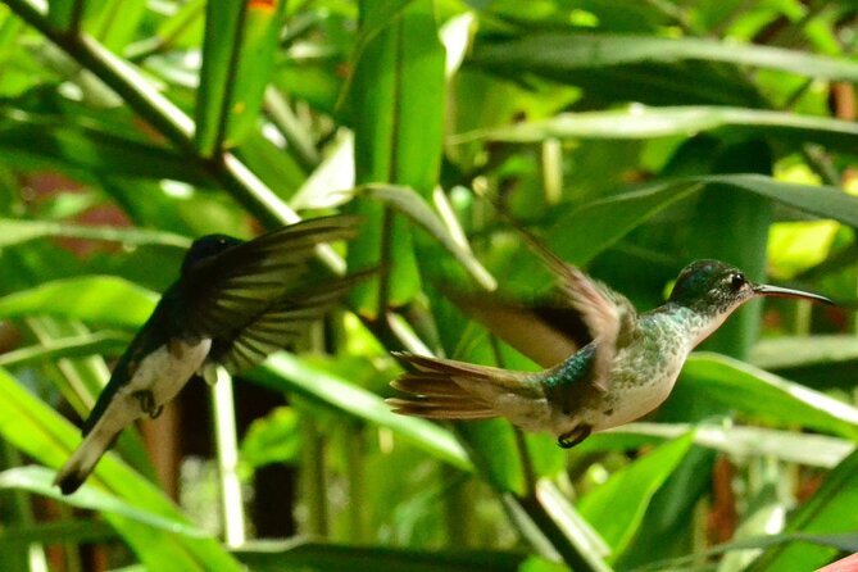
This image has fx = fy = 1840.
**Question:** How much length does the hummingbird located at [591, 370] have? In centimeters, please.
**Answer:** 9.8 cm

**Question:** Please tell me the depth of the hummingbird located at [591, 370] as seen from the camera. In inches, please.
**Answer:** 16.1 in

